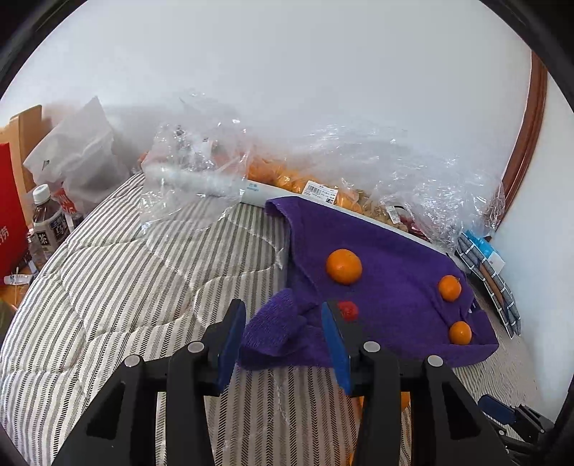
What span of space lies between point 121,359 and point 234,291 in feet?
0.38

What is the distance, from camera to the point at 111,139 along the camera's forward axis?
287 millimetres

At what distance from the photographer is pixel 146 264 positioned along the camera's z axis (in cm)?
18.1

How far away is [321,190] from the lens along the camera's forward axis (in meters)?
0.38

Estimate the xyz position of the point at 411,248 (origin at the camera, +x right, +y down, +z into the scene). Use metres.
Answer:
(0.211, 0.002, 0.325)

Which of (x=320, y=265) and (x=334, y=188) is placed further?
(x=334, y=188)

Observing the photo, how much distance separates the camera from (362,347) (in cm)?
7.5

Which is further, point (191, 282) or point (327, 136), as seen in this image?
point (327, 136)

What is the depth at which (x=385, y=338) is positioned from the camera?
0.628ft

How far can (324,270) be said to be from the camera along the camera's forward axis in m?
0.24

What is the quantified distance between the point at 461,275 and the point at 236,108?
1.741 ft

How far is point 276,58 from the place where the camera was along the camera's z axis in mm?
306

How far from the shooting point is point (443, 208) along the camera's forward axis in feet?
1.22

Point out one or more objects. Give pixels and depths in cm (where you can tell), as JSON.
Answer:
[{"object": "purple towel", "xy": [391, 287], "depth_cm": 26.1}, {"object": "red box", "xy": [11, 200]}, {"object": "small red fruit", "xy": [348, 310]}, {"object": "white bag", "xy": [79, 157]}]

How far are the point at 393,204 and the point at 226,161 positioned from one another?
0.32 m

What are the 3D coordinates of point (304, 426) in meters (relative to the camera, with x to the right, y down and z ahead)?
(0.013, 0.124, 0.115)

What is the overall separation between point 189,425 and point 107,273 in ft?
0.60

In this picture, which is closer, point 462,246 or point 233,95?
point 233,95
